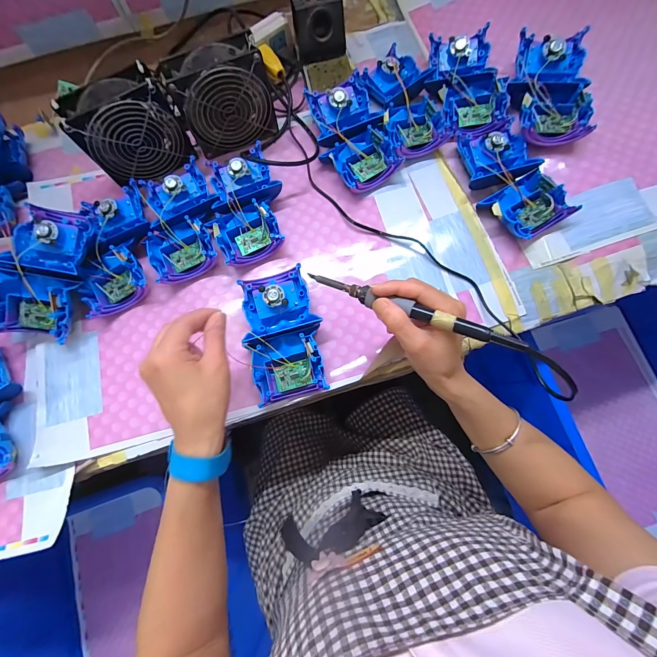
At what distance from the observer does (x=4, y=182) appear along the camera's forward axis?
1.418 feet

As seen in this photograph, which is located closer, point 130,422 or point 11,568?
point 130,422

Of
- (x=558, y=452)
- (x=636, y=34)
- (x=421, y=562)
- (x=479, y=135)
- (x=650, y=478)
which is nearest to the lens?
(x=421, y=562)

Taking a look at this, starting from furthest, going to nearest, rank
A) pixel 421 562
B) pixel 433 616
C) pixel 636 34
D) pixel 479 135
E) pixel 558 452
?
pixel 636 34, pixel 479 135, pixel 558 452, pixel 421 562, pixel 433 616

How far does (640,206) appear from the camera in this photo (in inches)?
15.54

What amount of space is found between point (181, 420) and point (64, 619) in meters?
0.799

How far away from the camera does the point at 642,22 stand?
470 mm

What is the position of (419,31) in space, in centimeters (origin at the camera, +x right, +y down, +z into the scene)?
(15.0, -49.0, 50.6)

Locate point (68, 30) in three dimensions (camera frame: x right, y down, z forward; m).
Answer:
(-0.407, -0.466, 0.469)

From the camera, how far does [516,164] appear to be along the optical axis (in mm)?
412

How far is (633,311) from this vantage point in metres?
0.783

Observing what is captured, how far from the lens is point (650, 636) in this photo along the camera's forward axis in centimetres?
17.4

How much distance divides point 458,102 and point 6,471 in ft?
2.429

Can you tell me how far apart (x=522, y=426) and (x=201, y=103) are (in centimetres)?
52.9

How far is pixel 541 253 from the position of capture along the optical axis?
1.353ft

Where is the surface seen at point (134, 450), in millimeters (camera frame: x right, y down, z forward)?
(-236, 148, 375)

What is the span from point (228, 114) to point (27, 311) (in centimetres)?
35.7

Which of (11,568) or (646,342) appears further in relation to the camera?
(646,342)

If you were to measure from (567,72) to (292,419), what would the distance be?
0.665m

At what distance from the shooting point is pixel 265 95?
411mm

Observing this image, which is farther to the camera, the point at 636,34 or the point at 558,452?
the point at 636,34

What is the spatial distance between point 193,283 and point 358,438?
370 millimetres

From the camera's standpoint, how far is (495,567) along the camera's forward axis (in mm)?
223
